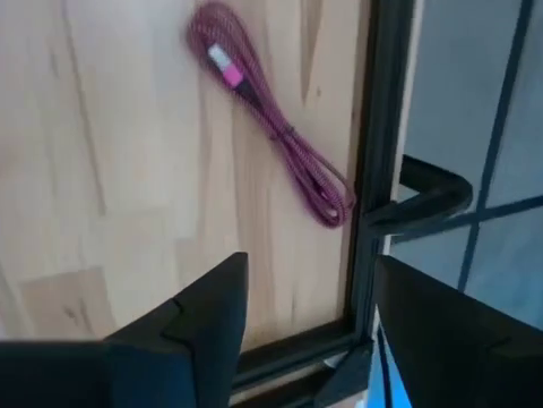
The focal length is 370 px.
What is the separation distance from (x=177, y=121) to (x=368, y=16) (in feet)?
0.460

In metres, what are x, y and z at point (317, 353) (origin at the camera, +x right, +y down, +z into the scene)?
(0.039, 0.128, 0.315)

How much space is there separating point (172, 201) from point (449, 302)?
0.183 meters

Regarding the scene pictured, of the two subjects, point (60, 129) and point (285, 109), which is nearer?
point (60, 129)

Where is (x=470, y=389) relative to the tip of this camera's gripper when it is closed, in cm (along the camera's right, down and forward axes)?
(2.2, 1.3, -4.7)

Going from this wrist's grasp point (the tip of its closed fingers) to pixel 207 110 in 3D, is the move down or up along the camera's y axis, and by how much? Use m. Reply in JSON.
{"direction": "up", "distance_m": 0.074}

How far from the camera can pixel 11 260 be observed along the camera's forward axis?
201 mm

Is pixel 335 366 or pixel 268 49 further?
pixel 335 366

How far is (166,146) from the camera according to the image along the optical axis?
0.214 metres

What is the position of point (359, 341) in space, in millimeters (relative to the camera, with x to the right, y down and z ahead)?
(79, 124, 330)

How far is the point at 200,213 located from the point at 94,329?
10.1 cm

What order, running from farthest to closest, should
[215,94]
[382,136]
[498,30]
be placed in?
[498,30] → [382,136] → [215,94]

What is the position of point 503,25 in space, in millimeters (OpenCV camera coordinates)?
(937, -718, 1459)

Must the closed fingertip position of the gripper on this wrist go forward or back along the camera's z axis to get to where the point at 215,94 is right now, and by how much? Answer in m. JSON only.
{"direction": "forward", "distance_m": 0.106}

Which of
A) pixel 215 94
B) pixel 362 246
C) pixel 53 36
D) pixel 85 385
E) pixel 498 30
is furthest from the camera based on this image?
pixel 498 30

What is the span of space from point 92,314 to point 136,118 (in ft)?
0.414

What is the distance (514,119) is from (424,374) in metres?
2.007

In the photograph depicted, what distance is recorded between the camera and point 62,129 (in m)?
0.189

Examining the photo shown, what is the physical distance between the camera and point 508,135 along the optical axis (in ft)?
5.634

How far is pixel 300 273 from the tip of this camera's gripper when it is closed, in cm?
18.7

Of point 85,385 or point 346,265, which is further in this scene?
point 346,265

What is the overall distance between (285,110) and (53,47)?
0.129 m

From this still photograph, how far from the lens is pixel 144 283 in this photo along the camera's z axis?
0.240 meters

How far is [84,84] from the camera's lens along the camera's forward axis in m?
0.186

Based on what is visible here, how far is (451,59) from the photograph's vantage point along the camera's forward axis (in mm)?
1412

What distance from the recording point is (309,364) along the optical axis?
1.020ft

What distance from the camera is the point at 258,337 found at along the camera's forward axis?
0.299 m
